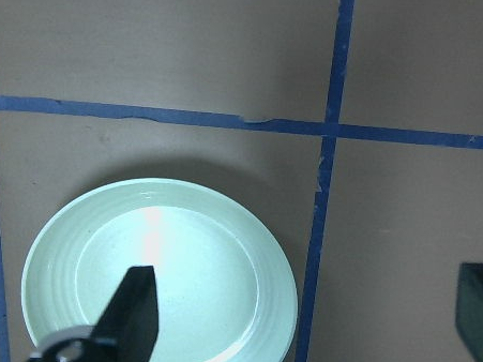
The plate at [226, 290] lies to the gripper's left.
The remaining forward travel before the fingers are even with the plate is 199 millimeters.
